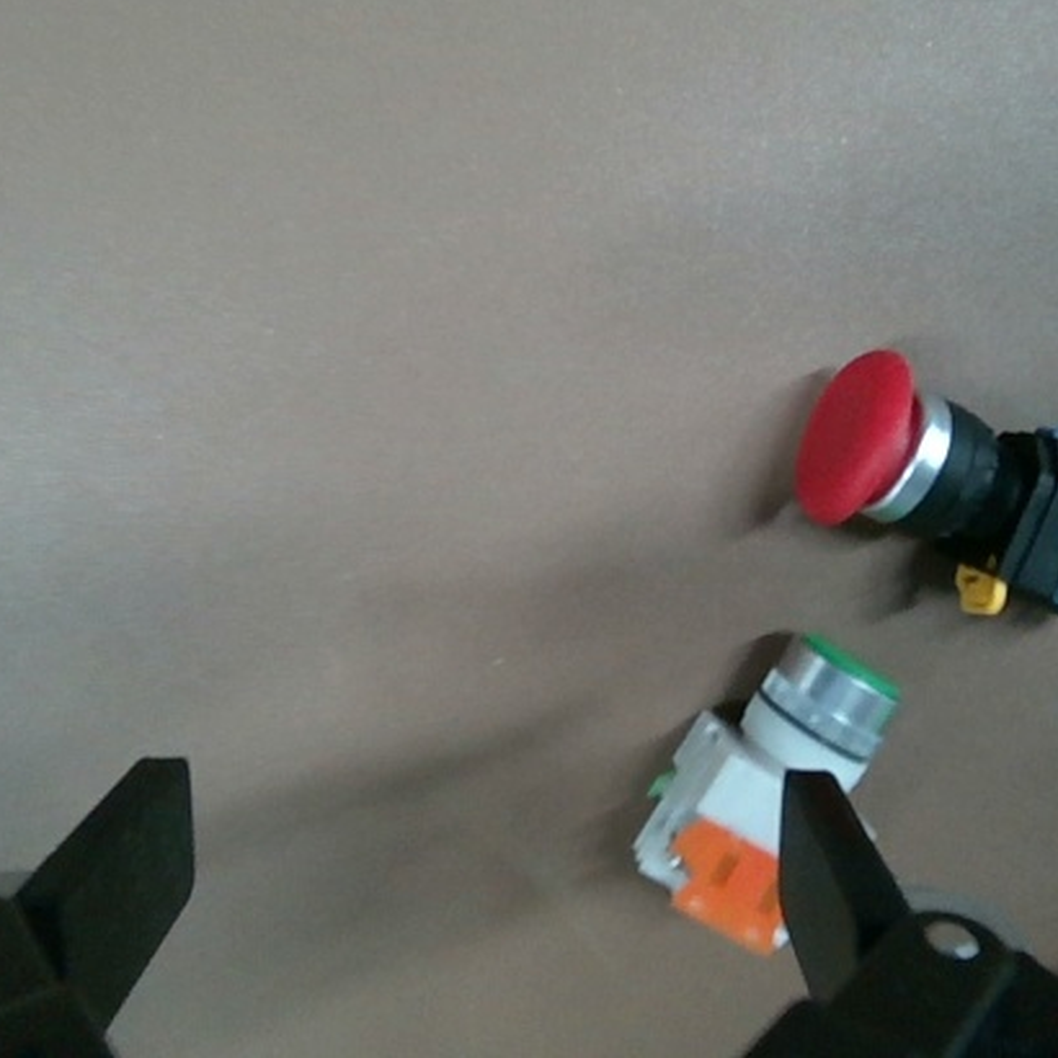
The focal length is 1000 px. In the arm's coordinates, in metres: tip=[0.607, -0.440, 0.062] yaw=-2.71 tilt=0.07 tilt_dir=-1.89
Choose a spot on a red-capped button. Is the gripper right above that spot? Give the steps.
Red-capped button: pixel (860, 439)
Where the gripper would land: (492, 710)
Gap right in the picture ≈ 0.075 m
Gap up in the picture ≈ 0.061 m
Picture right, in the arm's axes = (cos(yaw), sin(yaw)) = (cos(-2.71), sin(-2.71)) = (-0.908, -0.418)
Picture up, in the arm's axes = (-sin(yaw), cos(yaw)) = (0.418, -0.908)
Move = gap right × picture right + gap up × picture up = 0.075 × (-0.908, -0.418) + 0.061 × (0.418, -0.908) = (-0.043, -0.087) m
Target = tip + move = (0.607, -0.440) + (-0.043, -0.087) = (0.564, -0.527) m
Distance to move = √((-0.043)² + (-0.087)²) = 0.097 m
Lined up (within 0.02 m)? 0.097 ≥ 0.02, so no
